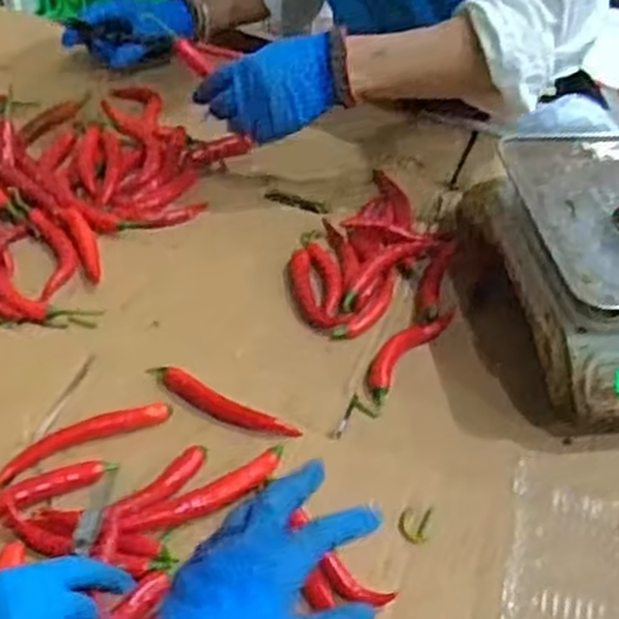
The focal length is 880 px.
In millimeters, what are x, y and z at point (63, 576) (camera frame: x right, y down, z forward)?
(-143, 156, 500)

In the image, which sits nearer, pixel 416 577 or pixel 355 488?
pixel 416 577

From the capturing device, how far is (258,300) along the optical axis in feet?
2.715

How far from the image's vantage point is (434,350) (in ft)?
2.623

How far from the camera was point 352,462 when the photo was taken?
26.52 inches

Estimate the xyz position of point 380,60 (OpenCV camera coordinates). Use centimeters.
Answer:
(6.9, -23.1, 88.7)

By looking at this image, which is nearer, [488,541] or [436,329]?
[488,541]

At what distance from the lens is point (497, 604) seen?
573mm

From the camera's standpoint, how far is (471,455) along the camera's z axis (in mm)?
670

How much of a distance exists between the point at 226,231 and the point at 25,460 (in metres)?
0.331

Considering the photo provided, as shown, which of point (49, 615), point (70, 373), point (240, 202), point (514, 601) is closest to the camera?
point (49, 615)

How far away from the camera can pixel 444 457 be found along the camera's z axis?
2.201ft

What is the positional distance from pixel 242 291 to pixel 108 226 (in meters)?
0.150

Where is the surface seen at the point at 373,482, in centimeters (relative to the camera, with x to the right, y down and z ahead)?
(4.9, 13.2, 65.6)

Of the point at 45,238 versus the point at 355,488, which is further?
the point at 45,238

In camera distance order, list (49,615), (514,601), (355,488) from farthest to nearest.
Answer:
(355,488) > (514,601) > (49,615)

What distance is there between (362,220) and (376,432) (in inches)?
10.80

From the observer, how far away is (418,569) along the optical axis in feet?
1.964

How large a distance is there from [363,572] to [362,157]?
0.569 meters

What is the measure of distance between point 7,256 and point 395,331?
35.7cm

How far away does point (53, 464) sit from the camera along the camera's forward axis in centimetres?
65.8

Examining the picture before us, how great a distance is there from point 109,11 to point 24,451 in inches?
24.04

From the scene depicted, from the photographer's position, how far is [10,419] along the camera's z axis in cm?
68.2
